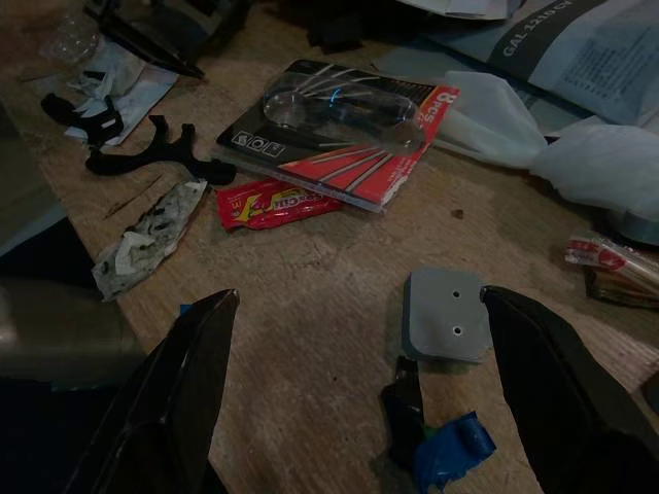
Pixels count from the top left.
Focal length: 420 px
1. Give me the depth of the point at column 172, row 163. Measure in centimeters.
28.0
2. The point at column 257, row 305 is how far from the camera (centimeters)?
21.4
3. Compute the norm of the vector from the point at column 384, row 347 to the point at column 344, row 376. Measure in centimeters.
2.3
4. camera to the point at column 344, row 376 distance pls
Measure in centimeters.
19.1
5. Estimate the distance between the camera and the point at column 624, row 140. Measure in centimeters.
20.9
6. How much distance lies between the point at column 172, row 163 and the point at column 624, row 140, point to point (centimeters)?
26.2
